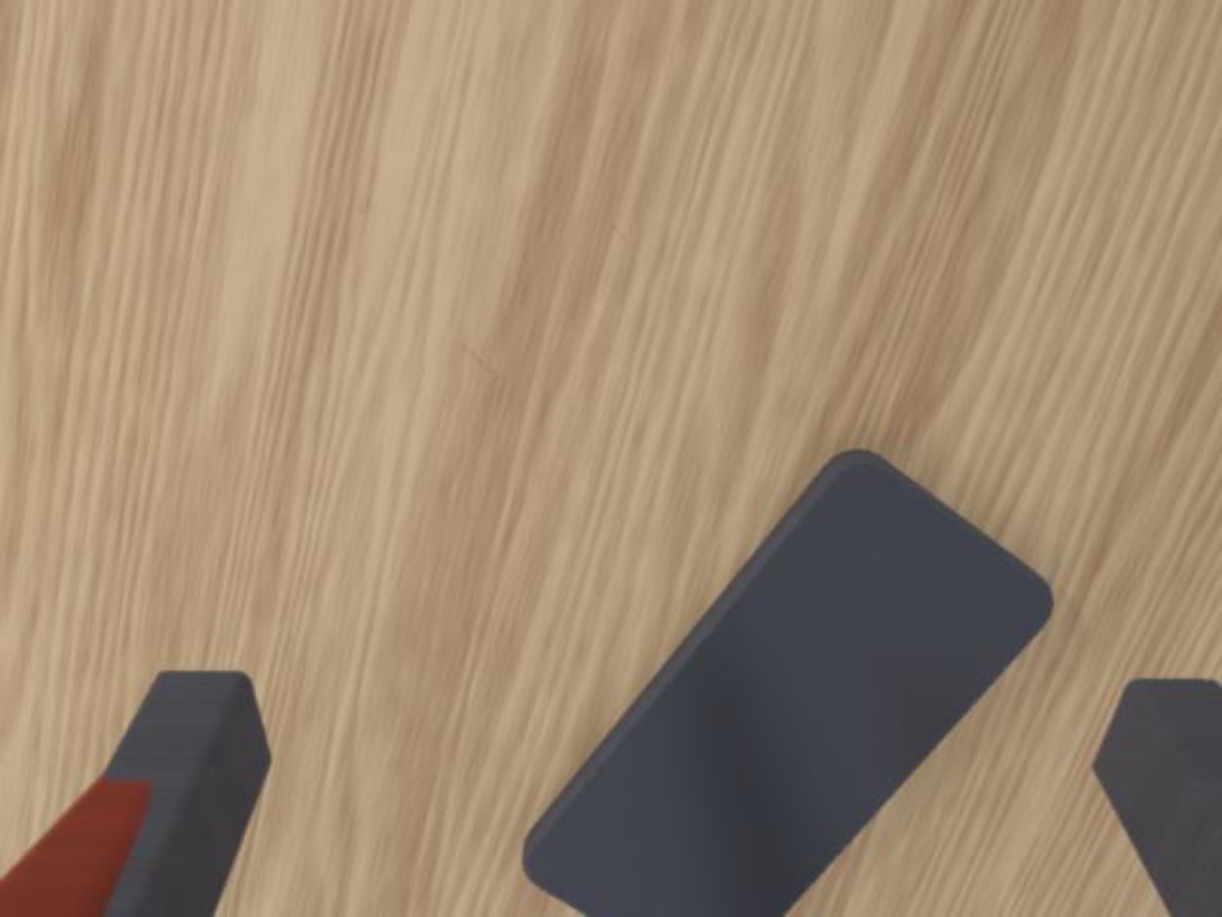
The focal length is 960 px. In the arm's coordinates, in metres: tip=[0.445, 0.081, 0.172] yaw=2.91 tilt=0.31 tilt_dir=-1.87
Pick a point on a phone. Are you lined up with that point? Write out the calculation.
Phone: at (791, 705)
Going straight down, the gripper lands at: (635, 463)
Gap right in the picture: about 0.039 m
Gap up in the picture: about -0.061 m
Picture right, in the arm's axes = (cos(yaw), sin(yaw)) = (cos(2.91), sin(2.91)) = (-0.973, 0.230)
Picture up, in the arm's axes = (-sin(yaw), cos(yaw)) = (-0.230, -0.973)
Move = gap right * picture right + gap up * picture up = 0.039 * (-0.973, 0.230) + (-0.061) * (-0.230, -0.973) = (-0.024, 0.068) m
Goal = tip + move = (0.445, 0.081) + (-0.024, 0.068) = (0.421, 0.149) m
Length of the move = sqrt((-0.024)^2 + 0.068^2) = 0.072 m
Lined up (within 0.02 m)? 0.072 >= 0.02, so no
